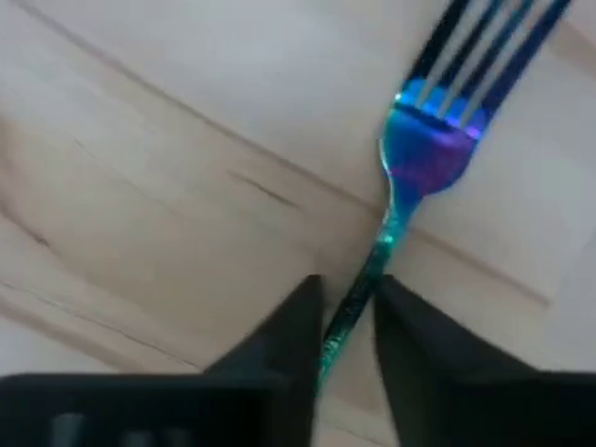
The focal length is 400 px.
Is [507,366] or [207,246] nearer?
[507,366]

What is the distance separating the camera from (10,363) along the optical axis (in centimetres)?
10.8

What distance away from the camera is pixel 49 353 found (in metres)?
0.107

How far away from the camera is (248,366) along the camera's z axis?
61 millimetres

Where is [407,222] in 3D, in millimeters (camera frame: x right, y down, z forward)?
(28, 0, 100)

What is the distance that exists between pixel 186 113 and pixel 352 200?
4.5cm

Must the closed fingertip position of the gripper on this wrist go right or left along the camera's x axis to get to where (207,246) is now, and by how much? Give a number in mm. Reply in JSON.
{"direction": "left", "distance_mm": 36}

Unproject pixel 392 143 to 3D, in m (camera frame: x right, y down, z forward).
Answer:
(0.022, -0.019, 0.094)

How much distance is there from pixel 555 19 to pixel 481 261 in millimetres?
60

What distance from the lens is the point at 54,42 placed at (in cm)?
9.4

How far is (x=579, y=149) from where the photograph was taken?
99 mm

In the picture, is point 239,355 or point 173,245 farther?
point 173,245

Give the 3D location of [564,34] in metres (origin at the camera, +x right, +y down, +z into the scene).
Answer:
(0.064, -0.045, 0.094)

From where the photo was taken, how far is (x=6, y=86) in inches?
3.76

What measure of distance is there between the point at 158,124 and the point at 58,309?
0.055 m

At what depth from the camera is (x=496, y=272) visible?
0.344 ft

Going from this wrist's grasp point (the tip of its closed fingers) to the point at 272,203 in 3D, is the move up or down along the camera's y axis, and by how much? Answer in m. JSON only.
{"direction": "up", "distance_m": 0.024}

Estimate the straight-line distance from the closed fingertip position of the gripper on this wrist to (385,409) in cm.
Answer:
3.5

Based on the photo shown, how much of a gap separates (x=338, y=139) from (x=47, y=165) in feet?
0.233

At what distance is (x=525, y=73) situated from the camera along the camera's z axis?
96mm

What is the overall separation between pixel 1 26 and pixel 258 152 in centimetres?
6.5

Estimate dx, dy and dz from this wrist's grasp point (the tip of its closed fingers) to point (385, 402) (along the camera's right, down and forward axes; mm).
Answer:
(11, 31, 2)

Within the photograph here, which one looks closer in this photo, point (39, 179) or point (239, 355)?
point (239, 355)

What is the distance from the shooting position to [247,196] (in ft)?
0.330

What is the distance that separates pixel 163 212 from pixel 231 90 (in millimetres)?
34
